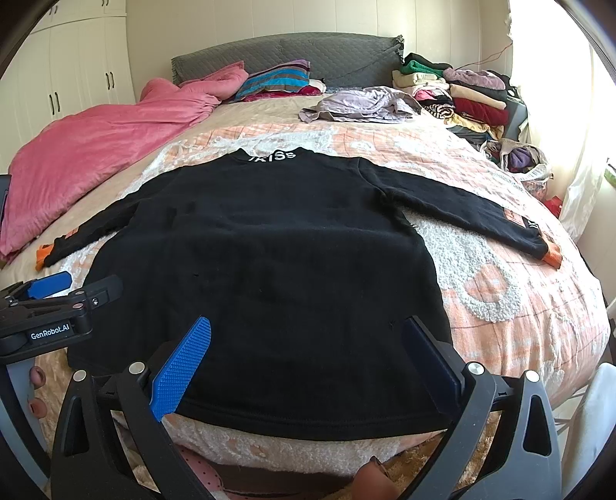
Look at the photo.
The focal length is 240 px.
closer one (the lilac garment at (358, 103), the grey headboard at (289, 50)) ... the lilac garment
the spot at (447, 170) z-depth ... 42 cm
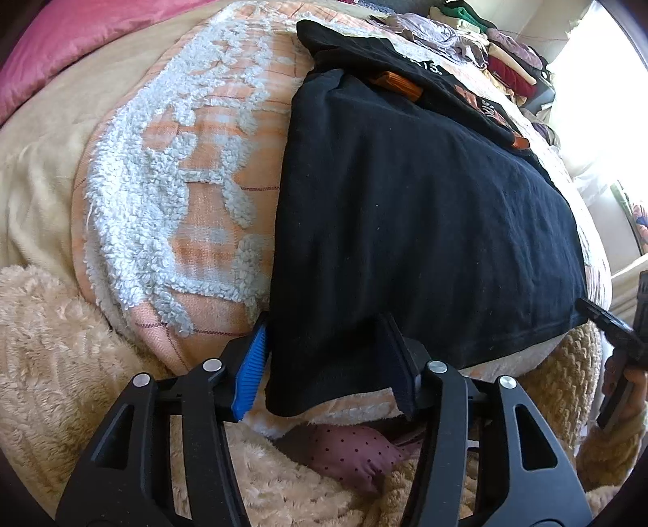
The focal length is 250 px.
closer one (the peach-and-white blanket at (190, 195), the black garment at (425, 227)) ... the peach-and-white blanket
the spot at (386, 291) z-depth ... 12 cm
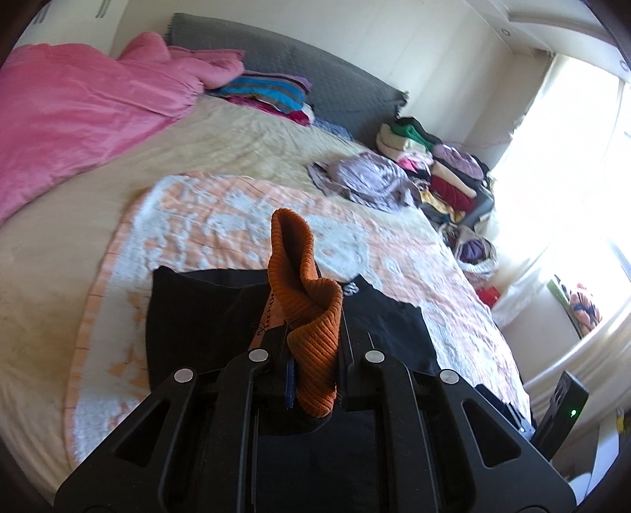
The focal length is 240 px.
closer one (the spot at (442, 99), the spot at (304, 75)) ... the spot at (304, 75)
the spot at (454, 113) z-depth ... 200 cm
